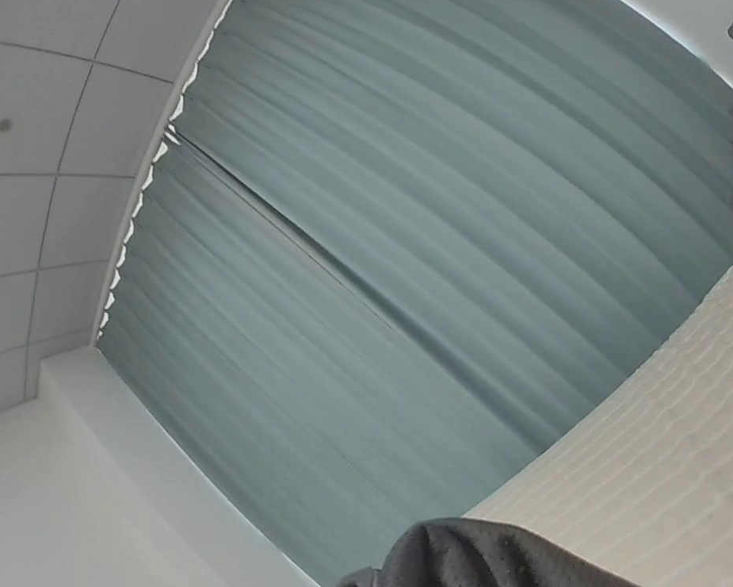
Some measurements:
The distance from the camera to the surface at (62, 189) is 1.93 m.
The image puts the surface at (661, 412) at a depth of 0.83 m.
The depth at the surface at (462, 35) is 1.55 m.
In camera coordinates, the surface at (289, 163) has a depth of 1.94 m.
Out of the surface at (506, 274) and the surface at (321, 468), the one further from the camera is the surface at (321, 468).
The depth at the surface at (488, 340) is 1.67 m.
